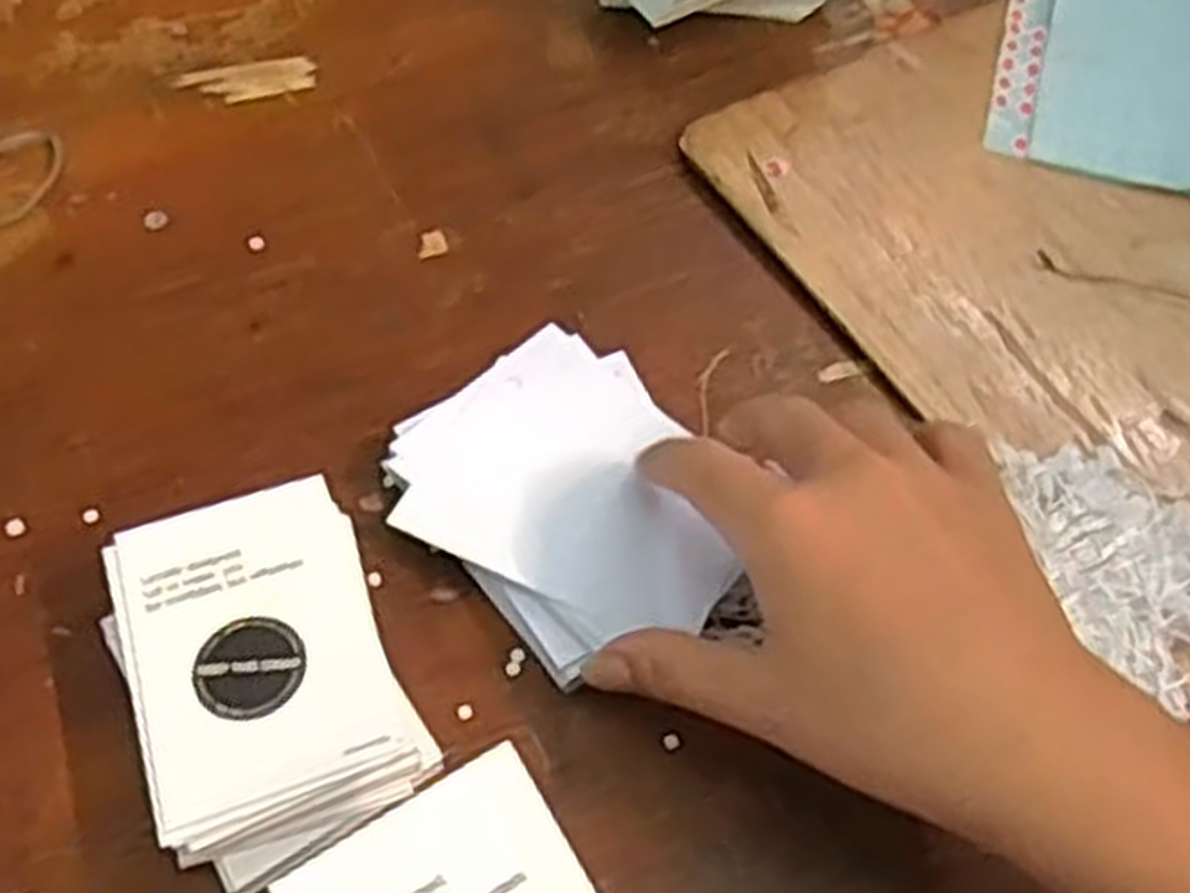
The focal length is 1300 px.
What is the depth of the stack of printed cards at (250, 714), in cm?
36.6
